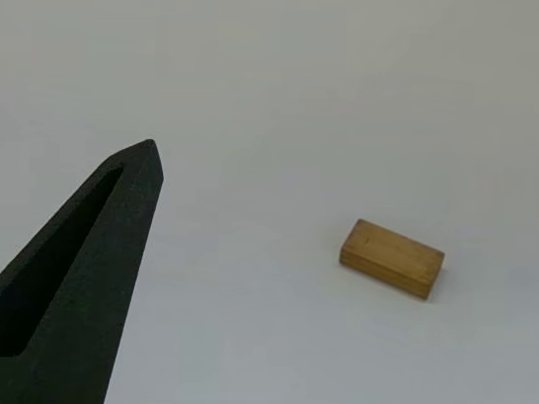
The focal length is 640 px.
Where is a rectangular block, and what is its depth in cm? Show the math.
Pixel: (381, 253)
Opposite edges: (346, 238), (436, 277)
Size in pixels = sqrt((436 - 346)^2 + (277 - 238)^2) = 98 px
Actual size: about 5.6 cm
Distance = focal length * actual size / size in pixels = 640 * 5.6 / 98 = 36.6 cm
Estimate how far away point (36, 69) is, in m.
0.485
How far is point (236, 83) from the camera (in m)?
0.495
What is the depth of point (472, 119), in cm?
49.4
